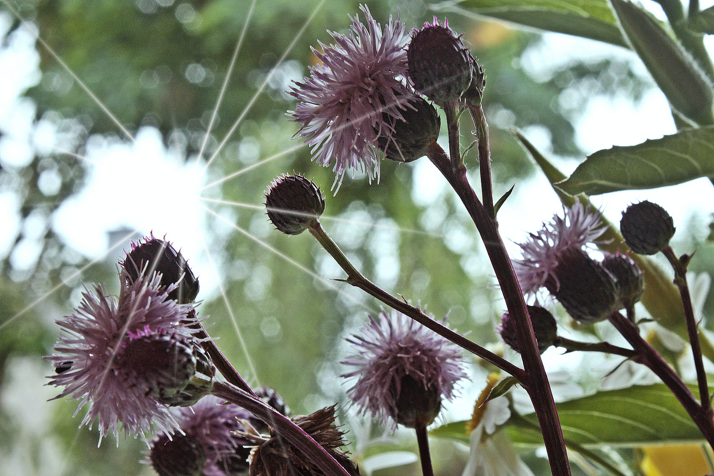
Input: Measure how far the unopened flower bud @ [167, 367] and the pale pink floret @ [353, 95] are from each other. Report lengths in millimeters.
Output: 41 millimetres
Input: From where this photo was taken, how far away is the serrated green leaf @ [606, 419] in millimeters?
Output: 143 millimetres
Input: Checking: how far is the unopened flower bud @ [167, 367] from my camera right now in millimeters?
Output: 87 millimetres
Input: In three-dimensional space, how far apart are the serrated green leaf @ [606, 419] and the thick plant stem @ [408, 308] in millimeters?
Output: 66 millimetres
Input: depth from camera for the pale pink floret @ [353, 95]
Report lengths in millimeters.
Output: 102 millimetres
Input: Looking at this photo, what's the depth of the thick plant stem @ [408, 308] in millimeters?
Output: 96 millimetres
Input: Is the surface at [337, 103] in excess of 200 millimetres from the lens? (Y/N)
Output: N
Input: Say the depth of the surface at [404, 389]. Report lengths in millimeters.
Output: 115 millimetres
